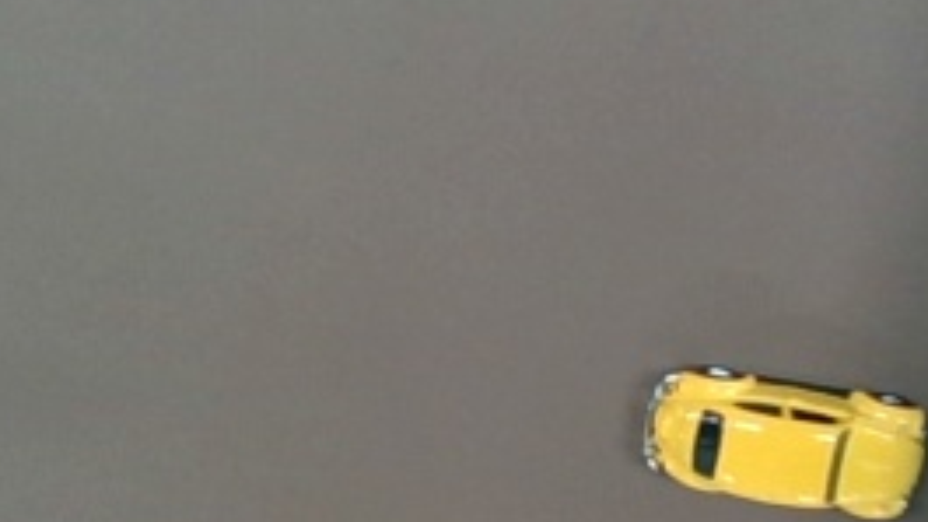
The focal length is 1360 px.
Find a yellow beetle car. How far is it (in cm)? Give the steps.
Location: (726, 432)
Edges: (645, 421), (922, 463)
Apparent span = √((922 − 645)² + (463 − 421)²) = 280 px
Actual span ≈ 10.8 cm
Distance from the camera = focal length × actual span / apparent span = 1360 × 10.8 / 280 = 52.5 cm
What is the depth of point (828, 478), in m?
0.510
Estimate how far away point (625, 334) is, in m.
0.533
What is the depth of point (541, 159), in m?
0.516
